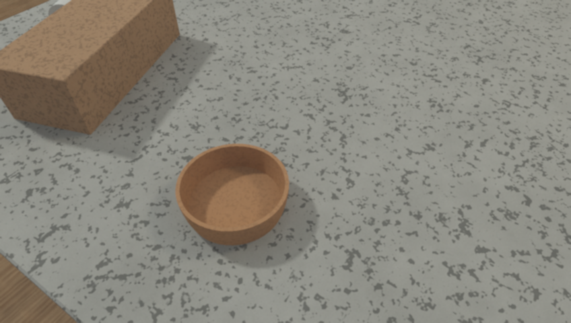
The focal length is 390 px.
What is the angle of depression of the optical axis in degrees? 47 degrees
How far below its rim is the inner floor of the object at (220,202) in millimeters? 23 millimetres
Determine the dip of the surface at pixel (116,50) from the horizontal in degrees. 90 degrees
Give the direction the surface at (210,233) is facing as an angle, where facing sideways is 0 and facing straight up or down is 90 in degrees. 6 degrees
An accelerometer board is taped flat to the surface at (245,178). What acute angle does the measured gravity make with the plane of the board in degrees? 90 degrees
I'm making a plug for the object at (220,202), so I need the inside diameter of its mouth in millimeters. 85 millimetres
